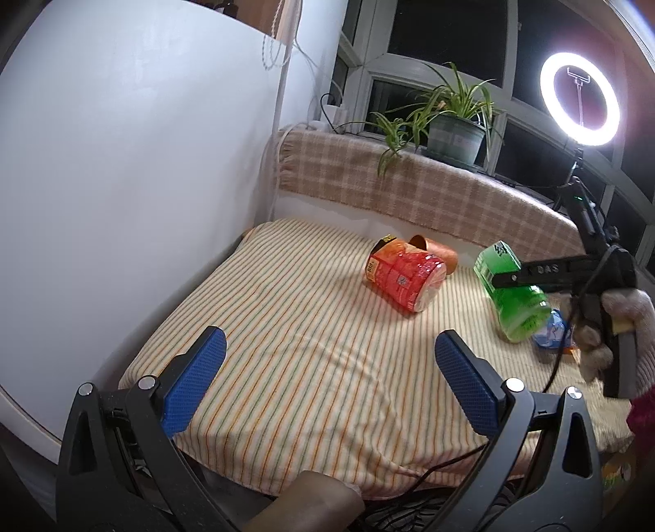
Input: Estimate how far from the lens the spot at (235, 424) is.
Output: 17.0 centimeters
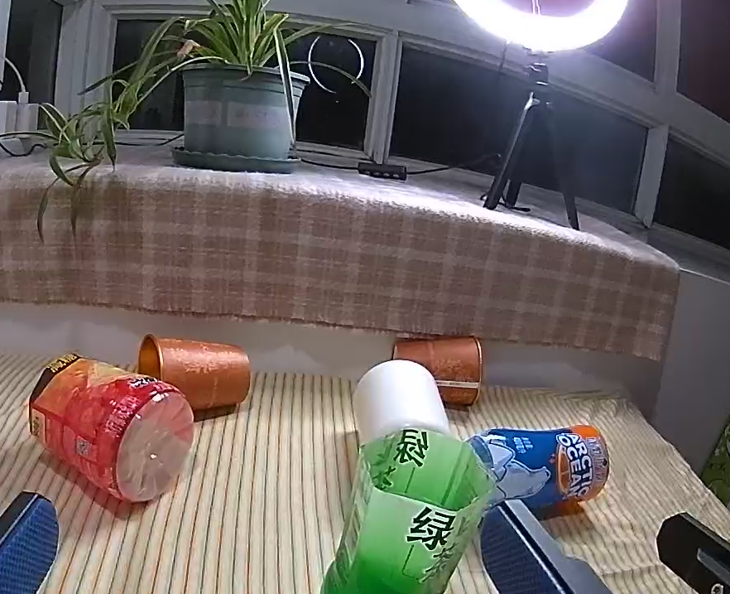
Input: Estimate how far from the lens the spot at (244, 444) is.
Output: 39.4 centimeters
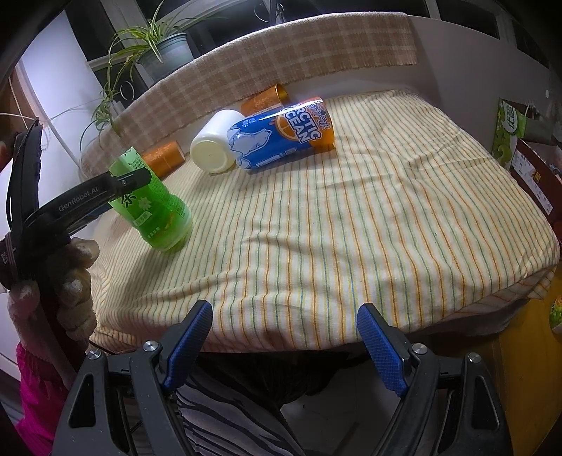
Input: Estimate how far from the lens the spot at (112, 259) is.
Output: 29.9 centimeters
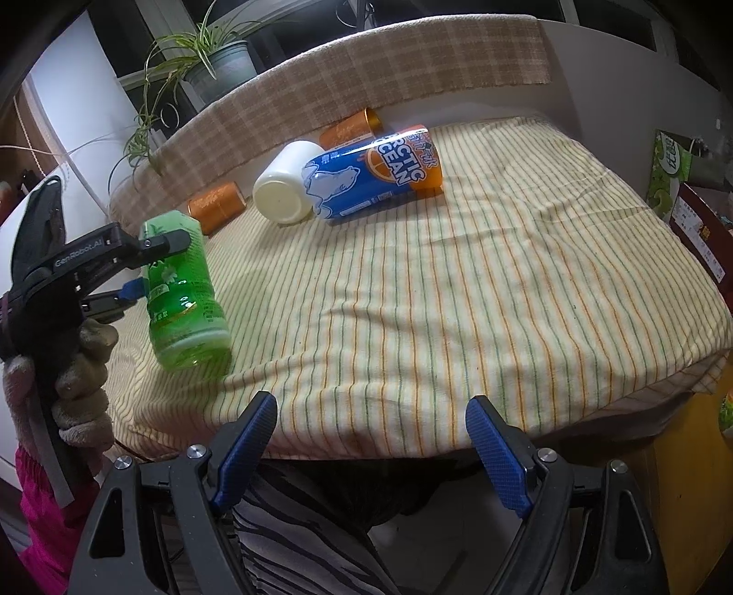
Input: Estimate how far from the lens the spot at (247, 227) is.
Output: 36.3 centimeters
